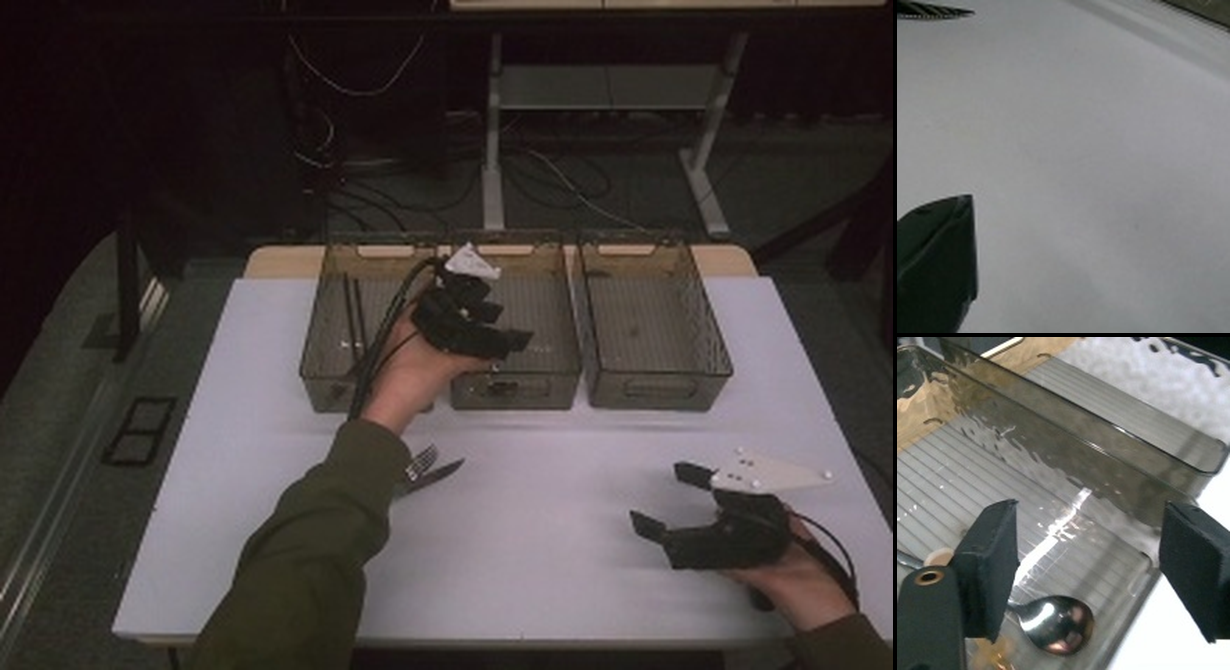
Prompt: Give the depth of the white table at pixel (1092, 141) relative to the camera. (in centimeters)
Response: 18.4 cm

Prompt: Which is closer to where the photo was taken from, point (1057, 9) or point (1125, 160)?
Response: point (1125, 160)

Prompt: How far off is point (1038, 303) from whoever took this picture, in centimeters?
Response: 14.1 cm

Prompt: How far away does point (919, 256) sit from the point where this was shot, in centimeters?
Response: 7.4 cm

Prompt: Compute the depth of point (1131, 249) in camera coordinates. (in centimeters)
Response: 14.8 cm

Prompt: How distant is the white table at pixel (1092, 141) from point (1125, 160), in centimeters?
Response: 1.7 cm

